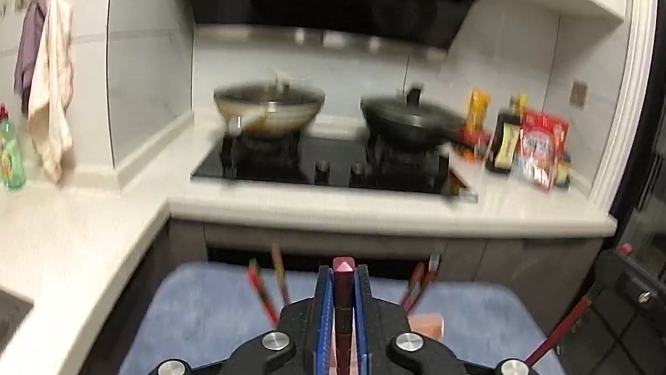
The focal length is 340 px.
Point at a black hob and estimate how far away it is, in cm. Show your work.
Position in the image: (287, 150)
Opposite edges: (209, 153), (452, 169)
Size in pixels = √((452 - 209)² + (169 - 153)²) = 244 px
True size ≈ 71.7 cm
Distance from the camera = focal length · true size / size in pixels = 340 · 71.7 / 244 = 99.9 cm
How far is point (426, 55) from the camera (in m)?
1.138
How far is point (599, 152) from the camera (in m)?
0.951
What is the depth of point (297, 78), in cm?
117.6
